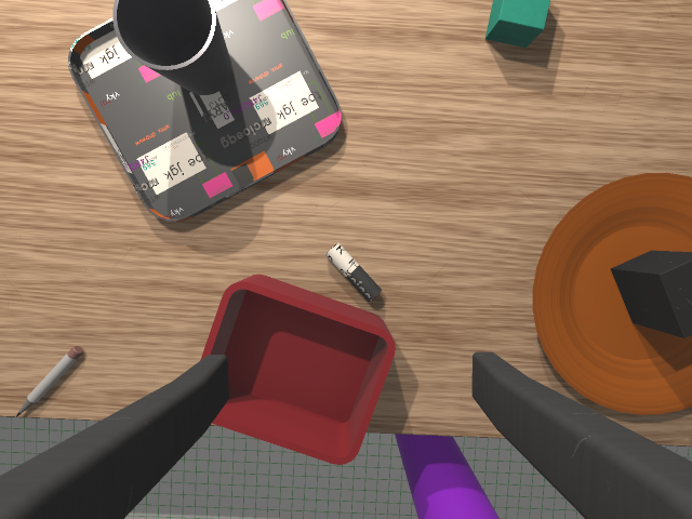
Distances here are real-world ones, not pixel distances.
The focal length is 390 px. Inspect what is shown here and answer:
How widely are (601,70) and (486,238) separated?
0.203m

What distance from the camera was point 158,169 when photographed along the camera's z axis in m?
0.392

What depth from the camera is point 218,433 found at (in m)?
1.046

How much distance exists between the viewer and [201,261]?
0.401 m

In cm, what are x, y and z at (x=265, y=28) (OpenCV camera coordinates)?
(-7.9, -22.6, 38.6)

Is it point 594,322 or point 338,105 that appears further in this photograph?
point 594,322

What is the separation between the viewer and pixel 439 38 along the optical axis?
0.393m

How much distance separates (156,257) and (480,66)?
14.93 inches

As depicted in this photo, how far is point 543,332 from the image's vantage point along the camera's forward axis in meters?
0.392

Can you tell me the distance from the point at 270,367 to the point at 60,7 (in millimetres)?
411

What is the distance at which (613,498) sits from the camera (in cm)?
6.5

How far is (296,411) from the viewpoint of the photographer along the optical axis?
0.406 m

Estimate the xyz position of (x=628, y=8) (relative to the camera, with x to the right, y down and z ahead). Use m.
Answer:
(0.282, -0.251, 0.394)

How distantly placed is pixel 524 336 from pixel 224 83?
0.396 m

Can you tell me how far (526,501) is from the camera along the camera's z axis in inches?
42.17
